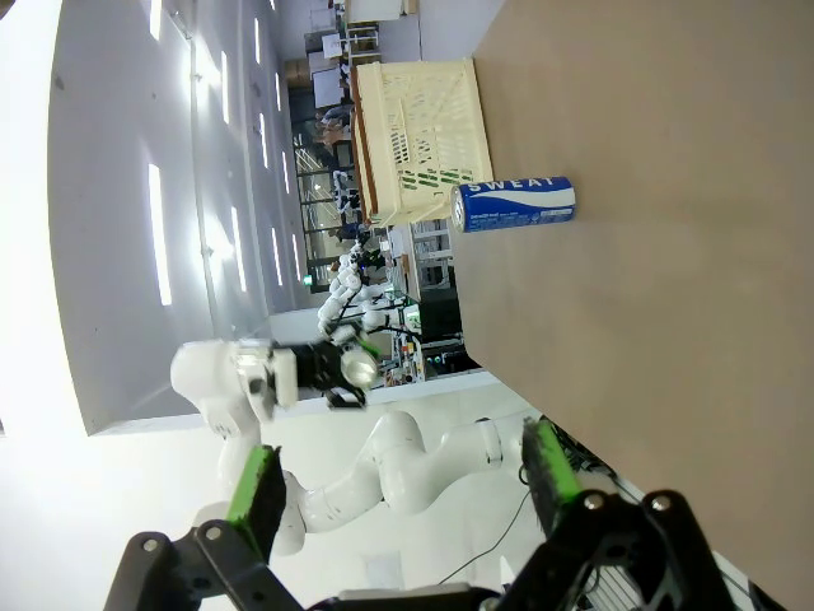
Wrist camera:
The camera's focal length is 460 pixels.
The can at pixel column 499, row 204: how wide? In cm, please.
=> Best guess: 4.8 centimeters.
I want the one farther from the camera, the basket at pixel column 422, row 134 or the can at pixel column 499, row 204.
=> The basket sits farther back.
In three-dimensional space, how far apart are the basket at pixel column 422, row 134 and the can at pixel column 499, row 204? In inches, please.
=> Best guess: 11.8 inches.
